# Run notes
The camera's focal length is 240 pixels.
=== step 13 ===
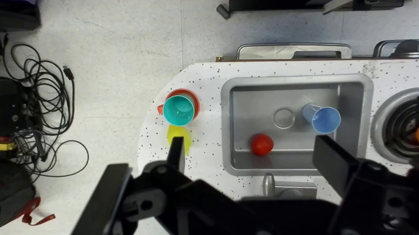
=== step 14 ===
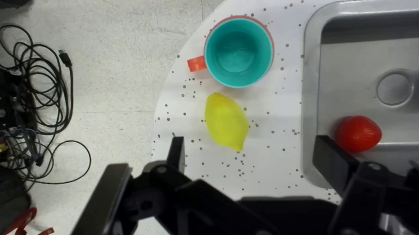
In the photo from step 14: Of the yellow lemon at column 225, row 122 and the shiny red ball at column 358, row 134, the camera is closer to the yellow lemon.
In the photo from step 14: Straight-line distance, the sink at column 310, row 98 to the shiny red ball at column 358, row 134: 8.4cm.
